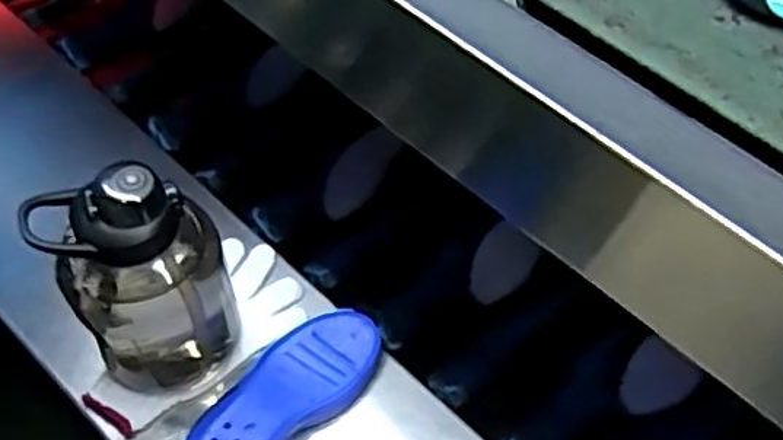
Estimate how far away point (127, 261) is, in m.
0.63
